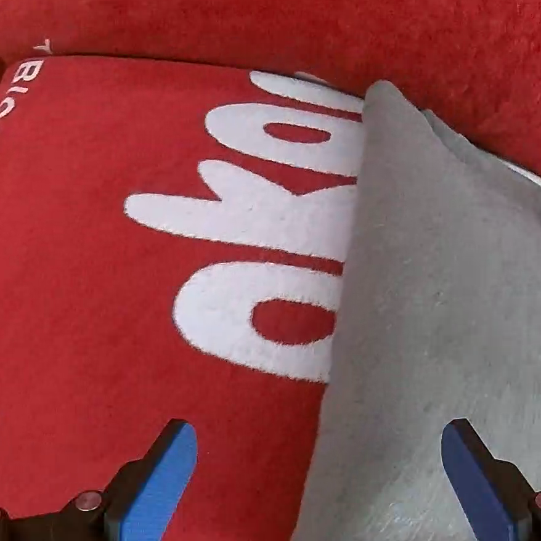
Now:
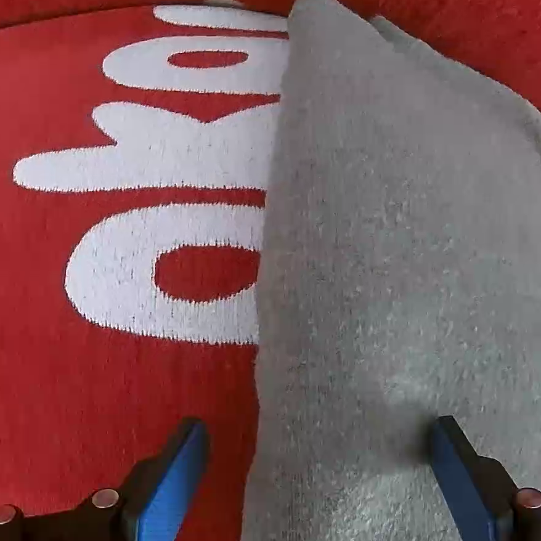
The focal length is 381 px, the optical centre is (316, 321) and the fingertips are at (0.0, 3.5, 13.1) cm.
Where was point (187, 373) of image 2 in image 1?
[270, 397]
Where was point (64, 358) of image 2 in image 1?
[169, 372]
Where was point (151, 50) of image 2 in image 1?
[248, 115]
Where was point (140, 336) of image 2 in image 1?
[236, 364]
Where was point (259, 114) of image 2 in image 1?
[339, 194]
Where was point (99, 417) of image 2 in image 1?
[196, 423]
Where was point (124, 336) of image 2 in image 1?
[222, 362]
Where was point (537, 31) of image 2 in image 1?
out of view
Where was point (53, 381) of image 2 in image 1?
[156, 389]
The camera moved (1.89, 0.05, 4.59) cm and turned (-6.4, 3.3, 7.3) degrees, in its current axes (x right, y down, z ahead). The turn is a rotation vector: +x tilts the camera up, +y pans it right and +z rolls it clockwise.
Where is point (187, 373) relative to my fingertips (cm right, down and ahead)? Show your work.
Same point in image 1: (270, 397)
Lens distortion: too large to triangulate
Estimated depth ≈ 13.3 cm
Right of the camera ≈ -4.7 cm
Down from the camera ≈ 1.9 cm
Offset = (right, down, depth) - fingertips = (-4.7, 1.9, 13.3) - (0.0, 3.5, 13.1) = (-4.7, -1.6, 0.2) cm
If I closed now, would that point be between the fingertips? maybe
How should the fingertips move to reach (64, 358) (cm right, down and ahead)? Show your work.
Same point in image 1: (169, 372)
Lens distortion: too large to triangulate
Estimated depth ≈ 12.1 cm
Right of the camera ≈ -9.6 cm
Down from the camera ≈ 1.4 cm
Offset = (right, down, depth) - fingertips = (-9.6, 1.4, 12.1) - (0.0, 3.5, 13.1) = (-9.6, -2.1, -1.0) cm
If I closed now, would that point be between the fingertips? no
